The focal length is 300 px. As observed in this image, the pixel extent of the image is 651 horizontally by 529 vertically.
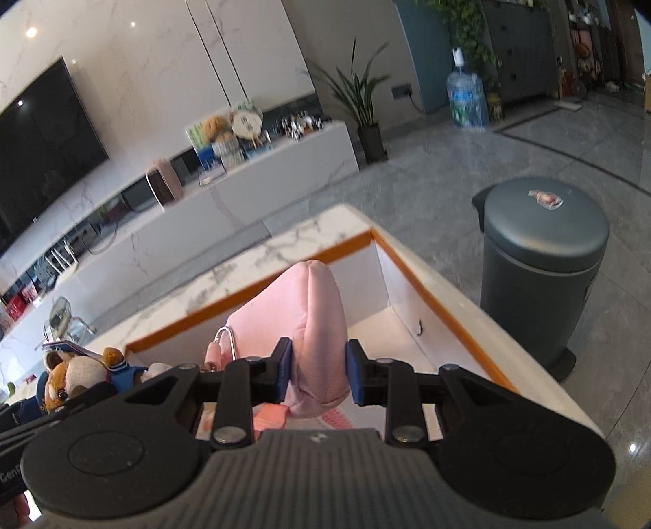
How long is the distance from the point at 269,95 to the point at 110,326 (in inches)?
60.21

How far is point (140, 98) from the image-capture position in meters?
1.198

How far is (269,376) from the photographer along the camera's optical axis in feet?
0.310

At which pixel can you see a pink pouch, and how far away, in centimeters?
[309,326], 12.6 centimeters

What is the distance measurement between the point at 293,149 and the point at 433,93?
123.7 centimetres

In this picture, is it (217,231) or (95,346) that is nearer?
(95,346)

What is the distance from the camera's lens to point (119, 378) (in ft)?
0.509

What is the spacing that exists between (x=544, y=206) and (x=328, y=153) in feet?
4.275

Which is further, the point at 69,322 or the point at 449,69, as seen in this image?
the point at 449,69

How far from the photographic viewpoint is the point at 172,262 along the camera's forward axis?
4.866 feet

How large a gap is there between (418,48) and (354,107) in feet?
2.362

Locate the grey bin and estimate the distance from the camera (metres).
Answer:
(541, 261), 0.362 metres

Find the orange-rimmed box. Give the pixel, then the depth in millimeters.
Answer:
(427, 293), 212 millimeters

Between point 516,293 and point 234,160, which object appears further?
point 234,160

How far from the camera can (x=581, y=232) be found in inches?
13.13

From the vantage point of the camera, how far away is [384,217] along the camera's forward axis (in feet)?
4.128

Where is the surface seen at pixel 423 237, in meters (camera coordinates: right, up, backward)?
(0.383, 0.136, -1.090)

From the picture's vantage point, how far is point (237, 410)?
65 mm

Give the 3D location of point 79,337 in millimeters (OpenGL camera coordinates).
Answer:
(-1344, -355, -1277)

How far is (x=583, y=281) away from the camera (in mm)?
347
